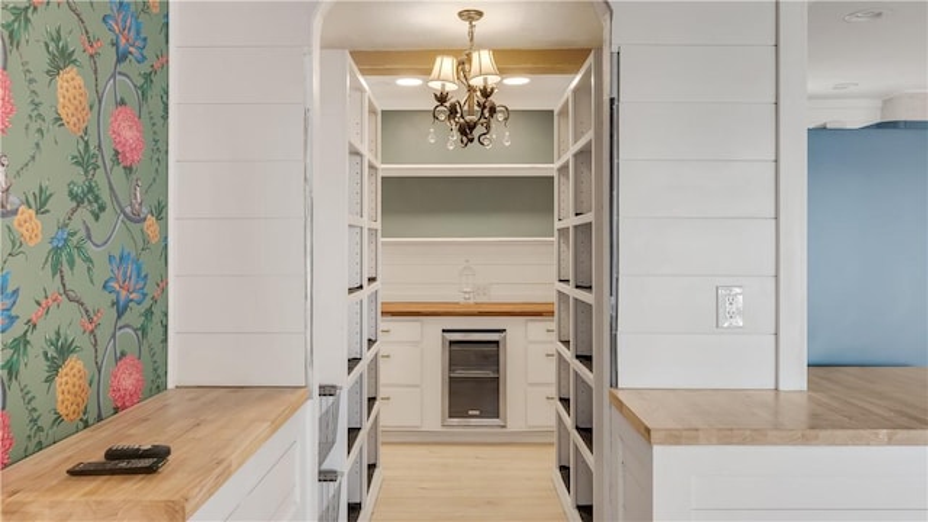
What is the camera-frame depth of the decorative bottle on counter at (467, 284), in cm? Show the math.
Edge pixels: (466, 259), (469, 303)
Physical size parallel to the image plane ~ 35.1 cm
Size in the image = sqrt((469 - 466)**2 + (303 - 259)**2) = 44 px
Focal length ~ 630 px
Distance from the camera = focal length * physical size / size in the image = 630 * 35.1 / 44 = 502.6 cm
